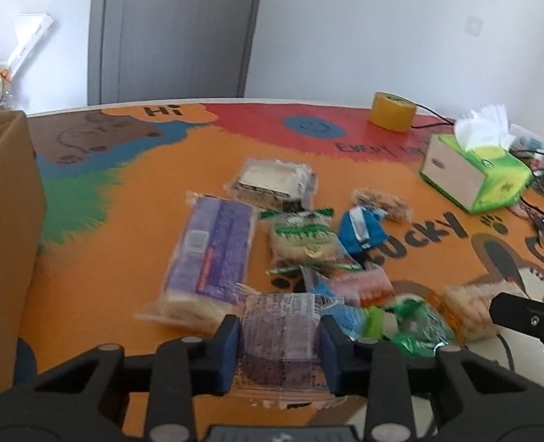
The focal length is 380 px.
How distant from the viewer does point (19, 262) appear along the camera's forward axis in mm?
171

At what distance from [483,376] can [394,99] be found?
62.4 centimetres

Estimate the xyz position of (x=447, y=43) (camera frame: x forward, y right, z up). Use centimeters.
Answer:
(87.6, 47.9, 49.4)

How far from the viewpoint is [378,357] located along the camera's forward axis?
0.092m

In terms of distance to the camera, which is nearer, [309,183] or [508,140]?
[309,183]

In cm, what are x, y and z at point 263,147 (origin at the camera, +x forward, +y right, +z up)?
(44.4, -1.0, 8.8)

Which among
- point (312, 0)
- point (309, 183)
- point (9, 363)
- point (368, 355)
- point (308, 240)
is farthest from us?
point (312, 0)

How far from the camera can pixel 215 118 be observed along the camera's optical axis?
50.1 cm

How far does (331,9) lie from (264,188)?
4.161ft

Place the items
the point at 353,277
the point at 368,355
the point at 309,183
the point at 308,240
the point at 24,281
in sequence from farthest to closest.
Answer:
the point at 309,183, the point at 308,240, the point at 353,277, the point at 24,281, the point at 368,355

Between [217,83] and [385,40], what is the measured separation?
1129mm

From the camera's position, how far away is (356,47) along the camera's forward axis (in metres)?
1.204

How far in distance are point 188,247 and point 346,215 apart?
5.30 inches

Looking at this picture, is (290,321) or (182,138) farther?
(182,138)

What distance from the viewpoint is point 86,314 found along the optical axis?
0.201m

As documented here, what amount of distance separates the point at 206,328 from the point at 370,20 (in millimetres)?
1238

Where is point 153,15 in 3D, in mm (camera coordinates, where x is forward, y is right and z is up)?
(1595, -581, 1008)

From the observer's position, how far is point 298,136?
493mm

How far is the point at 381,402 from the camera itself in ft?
0.227

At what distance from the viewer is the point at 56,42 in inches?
55.69

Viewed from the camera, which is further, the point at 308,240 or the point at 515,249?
the point at 515,249

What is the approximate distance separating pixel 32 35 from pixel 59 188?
1.522 metres

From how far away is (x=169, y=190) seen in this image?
1.087 feet
